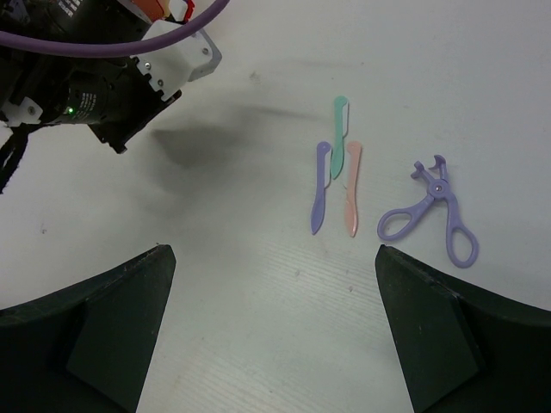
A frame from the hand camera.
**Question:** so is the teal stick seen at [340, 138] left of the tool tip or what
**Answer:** no

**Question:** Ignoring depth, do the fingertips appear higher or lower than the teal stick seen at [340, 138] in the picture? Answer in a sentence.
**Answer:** The fingertips are lower in the picture.

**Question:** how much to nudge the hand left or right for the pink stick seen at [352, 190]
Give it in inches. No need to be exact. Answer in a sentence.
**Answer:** With respect to the gripper tips, the lateral displacement of the pink stick seen at [352, 190] is 3in right.

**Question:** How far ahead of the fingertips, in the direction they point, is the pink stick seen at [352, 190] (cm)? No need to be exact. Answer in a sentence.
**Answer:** Along the gripper's pointing direction, the pink stick seen at [352, 190] lies ahead of the fingertips by 15cm.

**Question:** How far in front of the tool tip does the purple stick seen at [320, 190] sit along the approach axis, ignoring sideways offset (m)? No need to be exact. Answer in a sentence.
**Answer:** Only counting the approach direction, the purple stick seen at [320, 190] is forward of the fingertip plane by 0.16m.

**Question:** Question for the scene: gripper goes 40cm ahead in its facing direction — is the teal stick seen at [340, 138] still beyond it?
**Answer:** no

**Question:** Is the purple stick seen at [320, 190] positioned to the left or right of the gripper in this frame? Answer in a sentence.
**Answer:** The purple stick seen at [320, 190] is positioned to the gripper's right.

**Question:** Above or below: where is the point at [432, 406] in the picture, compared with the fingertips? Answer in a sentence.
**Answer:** The point at [432, 406] appears below the fingertips in the picture.

